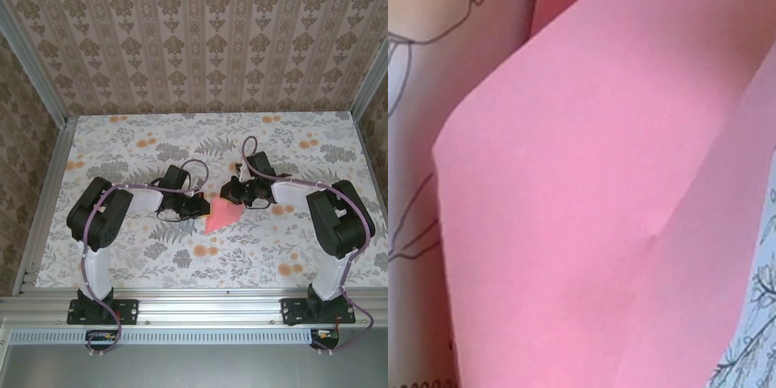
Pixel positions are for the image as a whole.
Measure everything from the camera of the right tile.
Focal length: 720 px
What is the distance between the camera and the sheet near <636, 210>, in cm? About 11.0 cm.
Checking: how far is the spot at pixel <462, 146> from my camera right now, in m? Somewhere near 0.078 m.
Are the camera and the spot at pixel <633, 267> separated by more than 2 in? yes
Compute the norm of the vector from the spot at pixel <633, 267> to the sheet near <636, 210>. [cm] Just about 1.0 cm.
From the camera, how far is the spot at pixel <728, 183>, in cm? 14.5 cm, roughly.
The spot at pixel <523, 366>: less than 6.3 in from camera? yes
